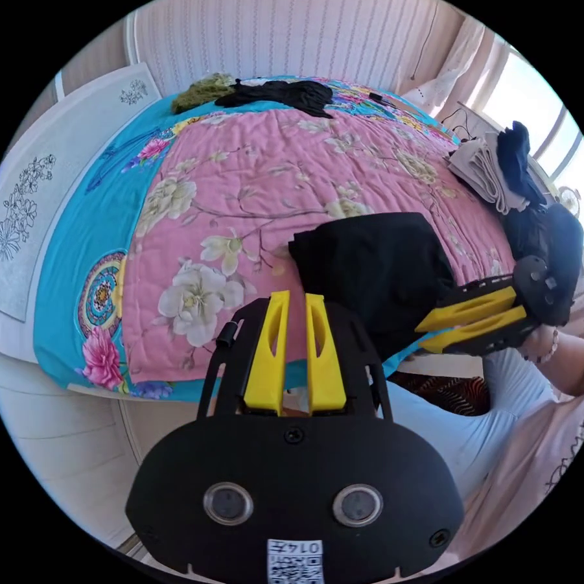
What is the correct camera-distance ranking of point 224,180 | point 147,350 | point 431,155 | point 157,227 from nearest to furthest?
point 147,350, point 157,227, point 224,180, point 431,155

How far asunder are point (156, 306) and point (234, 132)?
0.659 m

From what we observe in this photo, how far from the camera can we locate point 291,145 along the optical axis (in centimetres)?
48.6

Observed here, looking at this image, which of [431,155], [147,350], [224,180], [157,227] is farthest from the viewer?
[431,155]

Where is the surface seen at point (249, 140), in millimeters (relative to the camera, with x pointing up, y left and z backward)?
(521, 154, -496)

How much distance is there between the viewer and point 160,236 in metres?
0.348

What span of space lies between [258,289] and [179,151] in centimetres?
66.8

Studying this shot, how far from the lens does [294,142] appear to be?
496 millimetres

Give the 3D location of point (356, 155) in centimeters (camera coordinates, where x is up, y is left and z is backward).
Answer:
(47.2, -21.5, -50.4)

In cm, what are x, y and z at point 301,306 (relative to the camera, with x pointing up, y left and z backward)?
(-2.5, -1.7, -32.5)

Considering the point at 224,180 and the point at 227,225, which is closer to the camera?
the point at 227,225

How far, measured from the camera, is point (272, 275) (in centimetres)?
33.8

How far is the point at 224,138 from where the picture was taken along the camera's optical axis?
50.4cm

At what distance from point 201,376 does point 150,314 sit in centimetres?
15.9

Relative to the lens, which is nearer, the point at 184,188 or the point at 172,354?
the point at 172,354

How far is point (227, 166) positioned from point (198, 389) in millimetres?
581

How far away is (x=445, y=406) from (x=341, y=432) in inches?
25.24

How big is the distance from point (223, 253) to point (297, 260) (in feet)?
0.469

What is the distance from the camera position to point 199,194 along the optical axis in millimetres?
404

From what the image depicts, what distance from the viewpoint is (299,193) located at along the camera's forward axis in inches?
15.76

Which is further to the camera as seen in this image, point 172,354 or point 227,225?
point 227,225

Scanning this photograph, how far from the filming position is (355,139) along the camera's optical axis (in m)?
0.551

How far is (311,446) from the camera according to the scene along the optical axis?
0.043 meters
